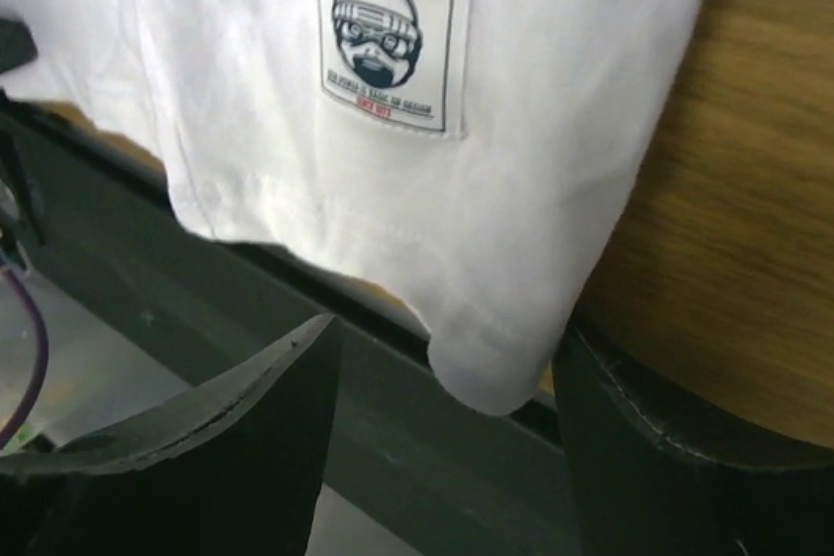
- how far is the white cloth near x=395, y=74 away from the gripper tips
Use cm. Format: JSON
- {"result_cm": 6.0}
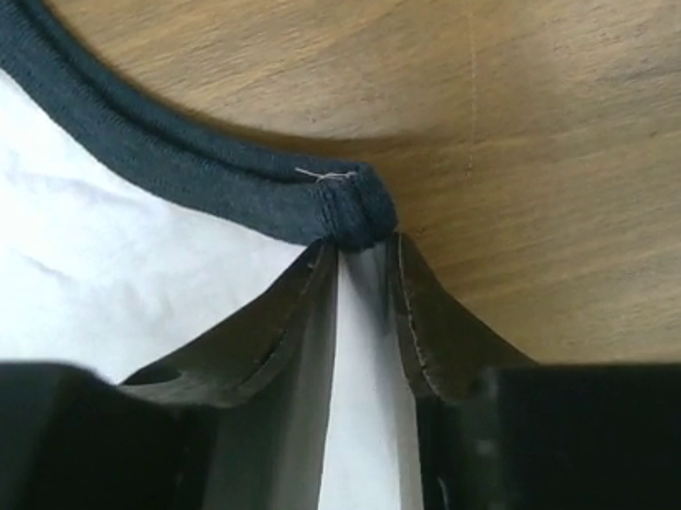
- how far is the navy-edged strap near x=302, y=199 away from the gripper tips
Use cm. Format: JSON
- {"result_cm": 2.9}
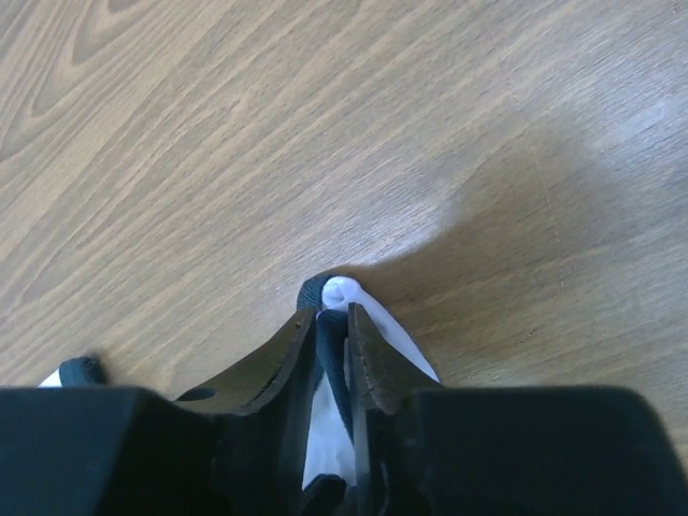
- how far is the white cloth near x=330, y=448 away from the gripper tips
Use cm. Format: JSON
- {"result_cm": 7.1}
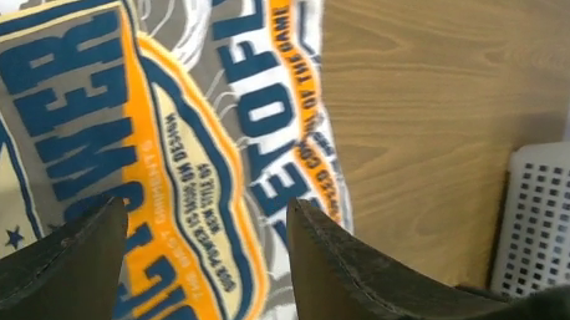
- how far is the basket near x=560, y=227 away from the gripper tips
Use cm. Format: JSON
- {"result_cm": 44.5}
